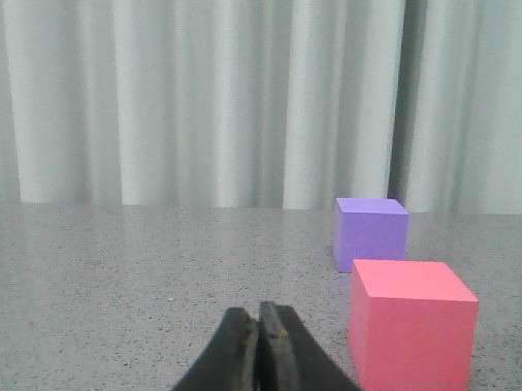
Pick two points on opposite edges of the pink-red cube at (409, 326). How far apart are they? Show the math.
Real span: about 7.7 cm
Edges: (349, 324), (473, 330)
Span in the image = sqrt((473 - 349)^2 + (330 - 324)^2) = 124 px
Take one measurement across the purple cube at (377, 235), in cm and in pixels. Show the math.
Real span: about 6.6 cm
Edges: (334, 235), (406, 235)
Span in the image = 406 - 334 = 72 px
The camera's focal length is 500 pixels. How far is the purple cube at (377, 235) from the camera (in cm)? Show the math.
Distance from the camera = focal length * real span / span in the image = 500 * 6.6 / 72 = 45.8 cm
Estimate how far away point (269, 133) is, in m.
0.728
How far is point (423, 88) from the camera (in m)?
0.677
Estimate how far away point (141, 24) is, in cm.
67.1
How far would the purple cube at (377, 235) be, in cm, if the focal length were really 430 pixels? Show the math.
Distance from the camera = focal length * real span / span in the image = 430 * 6.6 / 72 = 39.4 cm
